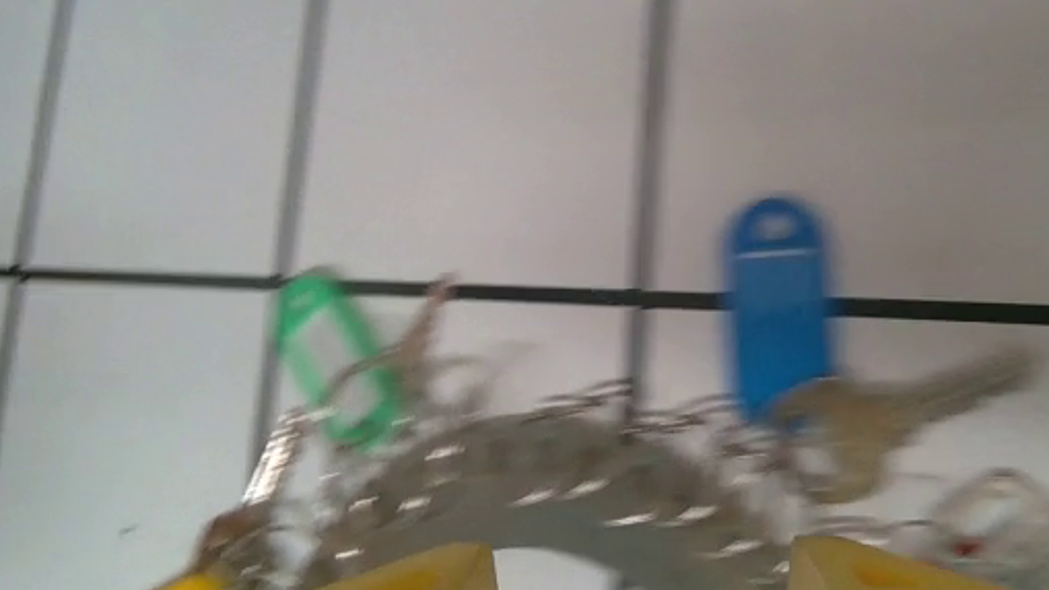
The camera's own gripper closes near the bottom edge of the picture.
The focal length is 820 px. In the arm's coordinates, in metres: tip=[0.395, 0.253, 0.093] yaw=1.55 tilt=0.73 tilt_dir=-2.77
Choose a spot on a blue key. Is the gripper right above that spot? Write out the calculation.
Blue key: at (780, 304)
Going straight down, the gripper lands at: (765, 520)
Error right in the picture ≈ 0.006 m
Error up in the picture ≈ 0.044 m
Picture right, in the arm's axes = (cos(yaw), sin(yaw)) = (cos(1.55), sin(1.55)) = (0.021, 1.000)
Picture up, in the arm's axes = (-sin(yaw), cos(yaw)) = (-1.000, 0.021)
Move = error right × picture right + error up × picture up = 0.006 × (0.021, 1.000) + 0.044 × (-1.000, 0.021) = (-0.044, 0.007) m
Target = tip + move = (0.395, 0.253) + (-0.044, 0.007) = (0.351, 0.260) m
Length of the move = √((-0.044)² + 0.007²) = 0.045 m
Lined up (within 0.02 m)? 0.045 ≥ 0.02, so no
